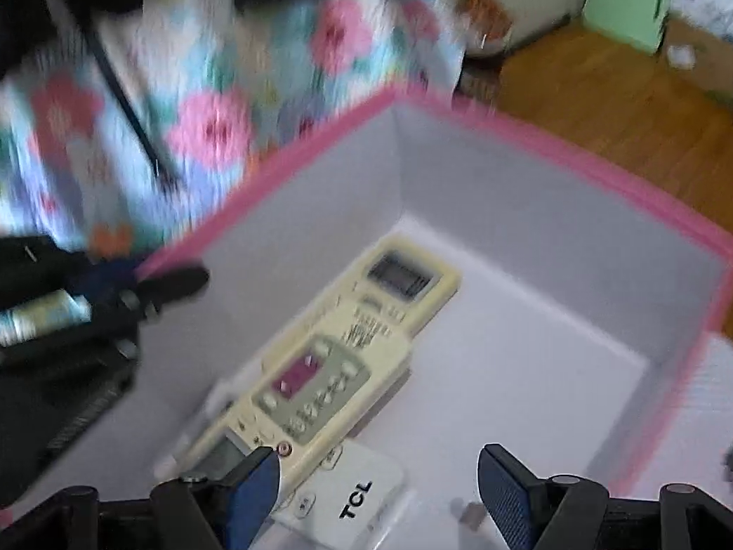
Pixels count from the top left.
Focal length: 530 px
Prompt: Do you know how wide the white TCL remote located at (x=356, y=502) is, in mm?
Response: It measures about 44 mm.

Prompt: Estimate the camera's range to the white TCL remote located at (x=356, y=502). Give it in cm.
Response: Its depth is about 26.3 cm.

